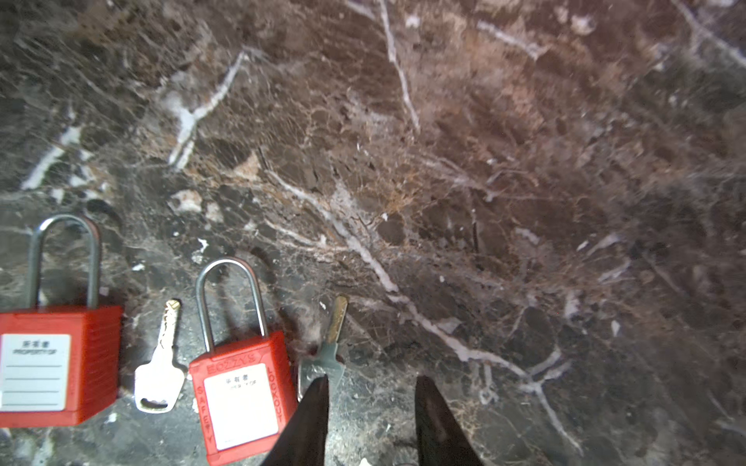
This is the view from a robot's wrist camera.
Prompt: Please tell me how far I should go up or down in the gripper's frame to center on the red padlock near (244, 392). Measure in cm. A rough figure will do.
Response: 3 cm down

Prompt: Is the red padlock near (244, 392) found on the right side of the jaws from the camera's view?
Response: No

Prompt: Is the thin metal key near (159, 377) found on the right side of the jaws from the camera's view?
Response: No

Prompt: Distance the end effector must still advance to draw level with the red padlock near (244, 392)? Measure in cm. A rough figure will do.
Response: 2 cm

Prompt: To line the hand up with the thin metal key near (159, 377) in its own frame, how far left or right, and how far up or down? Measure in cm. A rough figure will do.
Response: 11 cm left, 3 cm down

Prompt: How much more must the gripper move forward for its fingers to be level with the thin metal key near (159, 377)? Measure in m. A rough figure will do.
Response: 0.03 m

